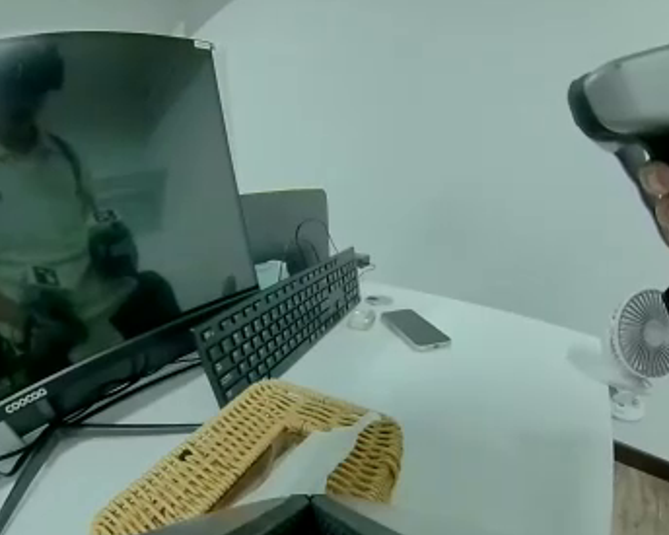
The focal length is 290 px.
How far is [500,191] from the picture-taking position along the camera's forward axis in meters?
0.60

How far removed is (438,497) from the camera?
20.5cm

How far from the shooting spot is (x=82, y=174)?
0.23m

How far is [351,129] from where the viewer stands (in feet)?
2.61

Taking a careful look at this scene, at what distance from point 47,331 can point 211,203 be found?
0.23 m

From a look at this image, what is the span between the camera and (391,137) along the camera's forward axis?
72.9 cm

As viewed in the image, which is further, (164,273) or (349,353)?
(349,353)

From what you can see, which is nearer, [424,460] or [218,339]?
[424,460]

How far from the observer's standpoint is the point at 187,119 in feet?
1.07

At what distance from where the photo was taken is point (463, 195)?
0.65 meters

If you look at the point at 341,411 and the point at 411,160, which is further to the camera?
the point at 411,160

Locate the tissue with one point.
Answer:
(319, 456)

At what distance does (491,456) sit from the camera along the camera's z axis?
0.812 ft

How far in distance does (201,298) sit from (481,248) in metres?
0.58

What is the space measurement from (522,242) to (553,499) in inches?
19.91

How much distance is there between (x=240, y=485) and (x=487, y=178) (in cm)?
68.5

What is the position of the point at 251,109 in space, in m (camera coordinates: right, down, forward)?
(-0.278, -0.577, 1.026)

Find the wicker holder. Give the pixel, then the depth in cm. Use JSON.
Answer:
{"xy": [226, 452], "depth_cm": 15.2}

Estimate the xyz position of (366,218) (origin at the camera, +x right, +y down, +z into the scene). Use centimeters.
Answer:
(8.7, -13.2, 81.9)
